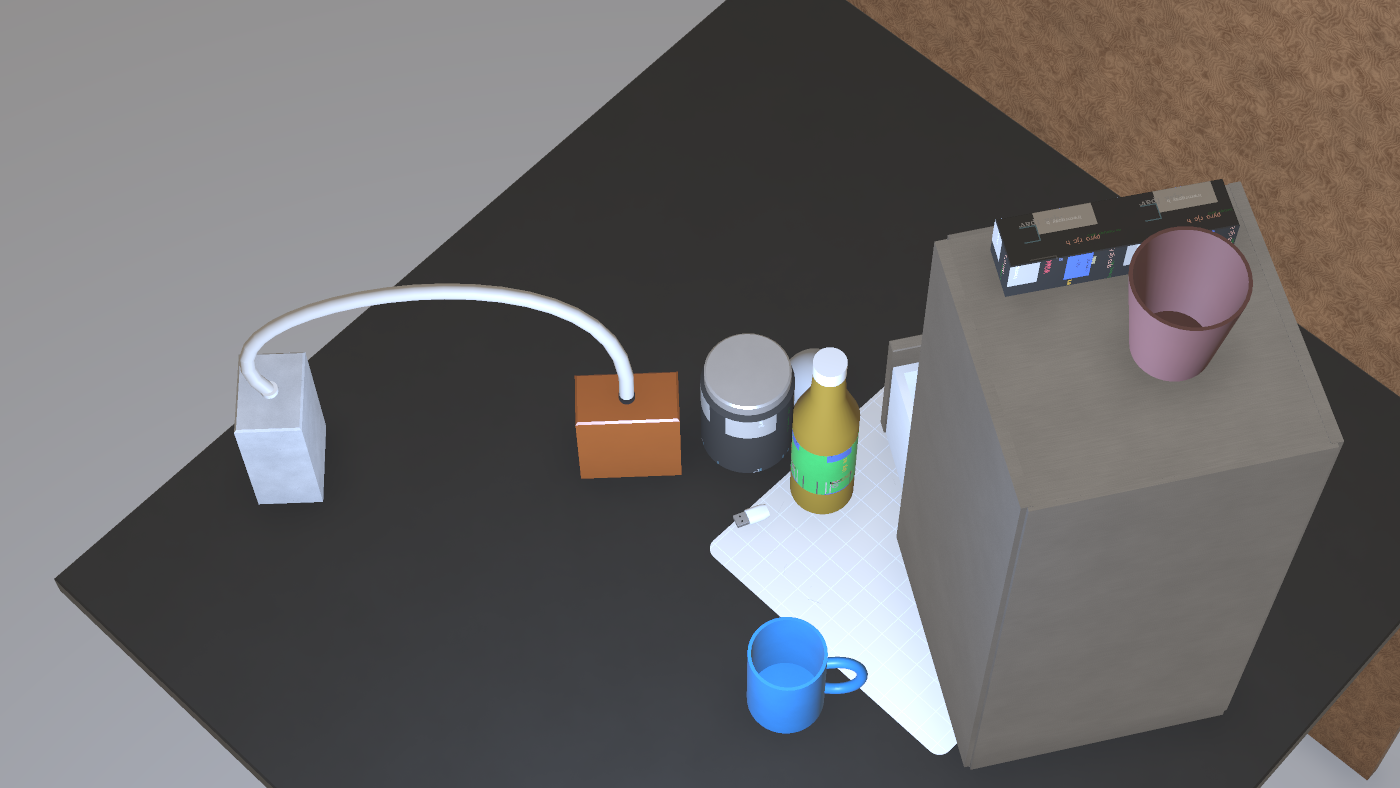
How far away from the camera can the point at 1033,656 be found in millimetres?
2081

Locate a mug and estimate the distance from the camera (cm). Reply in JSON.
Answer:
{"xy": [792, 674], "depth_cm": 232.2}

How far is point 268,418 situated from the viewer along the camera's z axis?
2.298 m

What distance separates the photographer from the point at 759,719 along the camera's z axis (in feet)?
7.526

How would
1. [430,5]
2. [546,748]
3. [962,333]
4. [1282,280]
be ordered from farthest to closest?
[430,5] > [1282,280] > [546,748] > [962,333]

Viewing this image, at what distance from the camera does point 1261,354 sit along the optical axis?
6.243ft

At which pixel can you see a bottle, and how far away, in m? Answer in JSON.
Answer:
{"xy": [825, 437], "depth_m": 2.280}

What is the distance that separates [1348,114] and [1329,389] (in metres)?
0.288

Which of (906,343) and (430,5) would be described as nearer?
(906,343)

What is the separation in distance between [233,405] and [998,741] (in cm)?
153.4

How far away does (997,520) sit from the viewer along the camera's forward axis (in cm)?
192.9

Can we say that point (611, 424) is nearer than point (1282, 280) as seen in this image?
Yes

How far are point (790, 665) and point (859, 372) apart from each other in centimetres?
31.6

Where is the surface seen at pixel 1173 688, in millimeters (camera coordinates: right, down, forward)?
(408, 254, 2217)

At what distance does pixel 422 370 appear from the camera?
248.6cm

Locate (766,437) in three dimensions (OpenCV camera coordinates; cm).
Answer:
(6.1, 4.0, 236.8)

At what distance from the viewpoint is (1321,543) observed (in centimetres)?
238.6

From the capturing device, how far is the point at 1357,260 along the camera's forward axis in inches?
96.88

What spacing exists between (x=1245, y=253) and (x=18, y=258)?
2119mm
